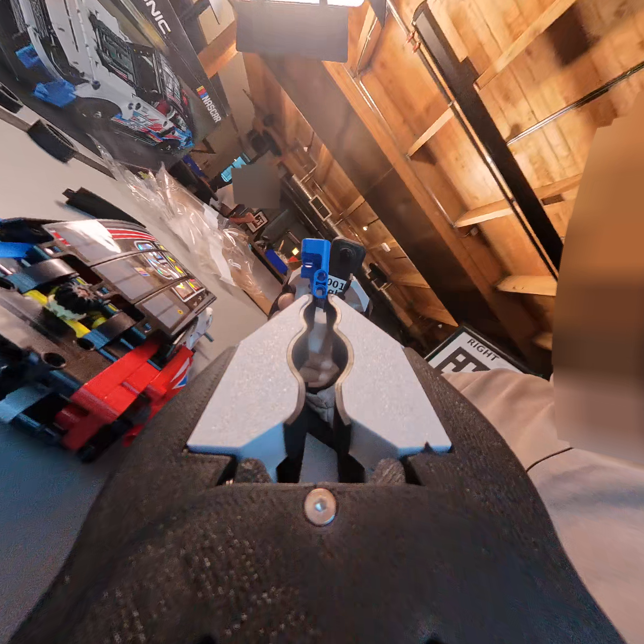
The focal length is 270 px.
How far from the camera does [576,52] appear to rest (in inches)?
76.79

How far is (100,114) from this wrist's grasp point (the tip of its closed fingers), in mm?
592

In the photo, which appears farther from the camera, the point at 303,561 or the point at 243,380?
the point at 243,380

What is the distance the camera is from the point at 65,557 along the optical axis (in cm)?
9.7

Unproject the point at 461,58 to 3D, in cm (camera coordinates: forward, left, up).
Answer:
(260.9, -134.6, 254.1)

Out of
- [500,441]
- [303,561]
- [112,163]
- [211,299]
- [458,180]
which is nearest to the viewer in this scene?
[303,561]

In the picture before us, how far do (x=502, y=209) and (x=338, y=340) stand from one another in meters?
3.961

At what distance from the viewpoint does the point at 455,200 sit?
4.008m

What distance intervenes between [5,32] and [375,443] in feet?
1.990

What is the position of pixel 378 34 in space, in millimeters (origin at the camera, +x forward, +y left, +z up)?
(3011, -626, 3209)

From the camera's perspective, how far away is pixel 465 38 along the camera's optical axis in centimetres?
246.0

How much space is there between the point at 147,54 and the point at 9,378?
1.931ft

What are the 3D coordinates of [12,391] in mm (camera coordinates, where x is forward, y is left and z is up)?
(104, 119, -27)

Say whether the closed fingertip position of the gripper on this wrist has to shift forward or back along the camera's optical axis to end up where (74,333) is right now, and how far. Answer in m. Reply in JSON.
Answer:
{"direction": "back", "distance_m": 0.046}

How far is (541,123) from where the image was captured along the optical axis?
2.382m

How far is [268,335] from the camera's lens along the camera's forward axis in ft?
0.329

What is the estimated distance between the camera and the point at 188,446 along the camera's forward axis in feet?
0.211

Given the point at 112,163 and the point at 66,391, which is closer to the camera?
the point at 66,391

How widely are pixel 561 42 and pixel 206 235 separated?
3080 mm

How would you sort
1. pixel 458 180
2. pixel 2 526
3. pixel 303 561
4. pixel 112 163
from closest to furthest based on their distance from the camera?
pixel 303 561 → pixel 2 526 → pixel 112 163 → pixel 458 180

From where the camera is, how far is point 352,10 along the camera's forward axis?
10.080ft

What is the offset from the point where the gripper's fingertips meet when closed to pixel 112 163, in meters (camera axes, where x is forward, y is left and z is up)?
(0.331, 0.375, 0.269)

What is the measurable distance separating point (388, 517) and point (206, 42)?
5720mm

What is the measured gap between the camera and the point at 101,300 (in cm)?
12.5

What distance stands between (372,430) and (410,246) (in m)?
4.882

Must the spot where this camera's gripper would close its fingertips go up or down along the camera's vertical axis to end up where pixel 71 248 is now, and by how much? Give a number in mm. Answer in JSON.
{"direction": "up", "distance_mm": 19}

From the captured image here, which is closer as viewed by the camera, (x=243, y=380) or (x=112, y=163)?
(x=243, y=380)
